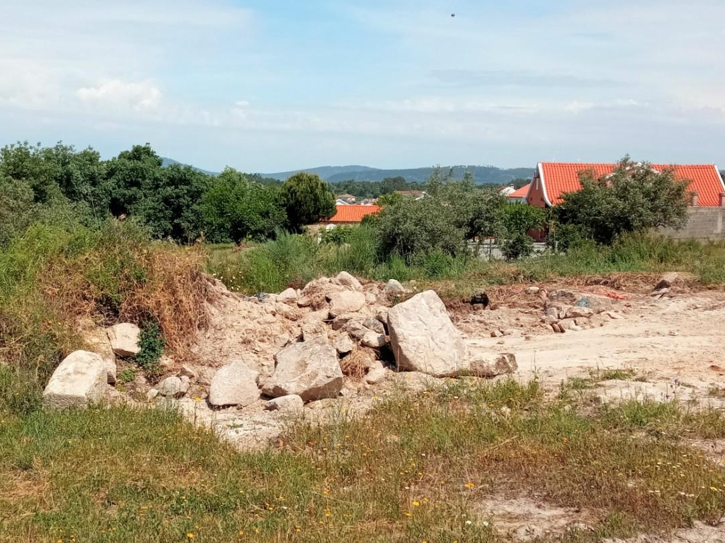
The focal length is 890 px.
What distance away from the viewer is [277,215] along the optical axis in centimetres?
4660

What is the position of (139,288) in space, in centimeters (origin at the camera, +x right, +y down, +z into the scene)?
(-282, 21, 1101)

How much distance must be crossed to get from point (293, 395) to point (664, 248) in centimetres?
1408

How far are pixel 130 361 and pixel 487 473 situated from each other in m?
5.28

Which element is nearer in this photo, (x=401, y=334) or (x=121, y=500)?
(x=121, y=500)

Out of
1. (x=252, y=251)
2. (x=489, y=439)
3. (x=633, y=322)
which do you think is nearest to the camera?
(x=489, y=439)

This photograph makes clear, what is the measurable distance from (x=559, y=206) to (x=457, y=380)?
1549cm

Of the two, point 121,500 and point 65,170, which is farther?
point 65,170

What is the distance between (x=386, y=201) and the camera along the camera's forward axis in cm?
2346

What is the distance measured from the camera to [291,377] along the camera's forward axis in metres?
9.48

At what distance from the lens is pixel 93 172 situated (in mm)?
36100

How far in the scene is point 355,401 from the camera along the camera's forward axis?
9.44 m

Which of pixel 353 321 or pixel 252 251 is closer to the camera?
pixel 353 321

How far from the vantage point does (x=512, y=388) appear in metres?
9.10

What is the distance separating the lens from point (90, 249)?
11.2 m

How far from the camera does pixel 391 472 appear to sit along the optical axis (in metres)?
6.62

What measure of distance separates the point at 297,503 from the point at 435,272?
43.8ft

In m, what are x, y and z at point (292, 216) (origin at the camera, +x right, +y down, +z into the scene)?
(-4.44, -3.48, 55.83)

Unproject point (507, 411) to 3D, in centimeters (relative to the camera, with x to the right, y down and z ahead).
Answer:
(136, 133, 847)

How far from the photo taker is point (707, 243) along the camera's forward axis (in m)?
23.8

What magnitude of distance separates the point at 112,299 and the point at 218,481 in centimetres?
500

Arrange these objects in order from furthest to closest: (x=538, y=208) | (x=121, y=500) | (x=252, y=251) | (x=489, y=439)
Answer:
(x=538, y=208), (x=252, y=251), (x=489, y=439), (x=121, y=500)

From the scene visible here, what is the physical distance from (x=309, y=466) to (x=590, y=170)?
62.1 ft
